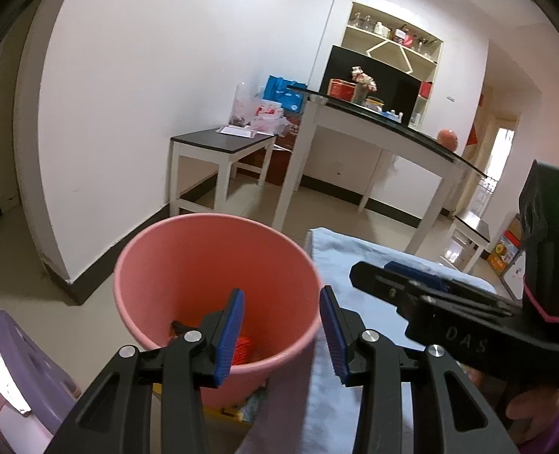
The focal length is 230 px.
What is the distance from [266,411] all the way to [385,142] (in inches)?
32.55

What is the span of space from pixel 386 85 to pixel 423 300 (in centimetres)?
173.5

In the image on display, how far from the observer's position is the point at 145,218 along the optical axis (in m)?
0.896

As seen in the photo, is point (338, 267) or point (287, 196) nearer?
point (338, 267)

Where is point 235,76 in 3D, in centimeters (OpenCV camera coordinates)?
(-28.2, -96.5, 122.0)

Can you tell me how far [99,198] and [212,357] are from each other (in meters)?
0.782

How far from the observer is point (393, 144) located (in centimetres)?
70.4

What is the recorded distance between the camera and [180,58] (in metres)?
0.678

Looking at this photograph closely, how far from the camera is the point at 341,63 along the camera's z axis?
1277 millimetres

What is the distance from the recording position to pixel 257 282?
32.7cm

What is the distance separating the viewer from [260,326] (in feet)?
1.116

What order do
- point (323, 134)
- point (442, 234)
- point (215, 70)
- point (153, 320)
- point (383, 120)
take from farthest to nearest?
point (442, 234) > point (323, 134) > point (215, 70) > point (383, 120) > point (153, 320)

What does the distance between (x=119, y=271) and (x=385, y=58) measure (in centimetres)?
220.5

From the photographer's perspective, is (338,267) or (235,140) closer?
(338,267)

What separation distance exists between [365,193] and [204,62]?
1.578 meters

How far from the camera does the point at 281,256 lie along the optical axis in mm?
303

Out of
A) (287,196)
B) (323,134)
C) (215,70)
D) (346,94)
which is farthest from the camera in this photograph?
(323,134)

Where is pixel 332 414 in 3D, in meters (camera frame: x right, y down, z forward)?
(0.045, 0.157, 0.141)

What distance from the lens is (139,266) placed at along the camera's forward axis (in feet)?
0.748

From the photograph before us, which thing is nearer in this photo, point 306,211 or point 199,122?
point 199,122

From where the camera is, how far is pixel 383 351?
65 millimetres

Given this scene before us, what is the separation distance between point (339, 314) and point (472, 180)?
3.814 metres

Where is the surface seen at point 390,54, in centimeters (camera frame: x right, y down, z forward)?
(94.9, -150.2, 137.6)
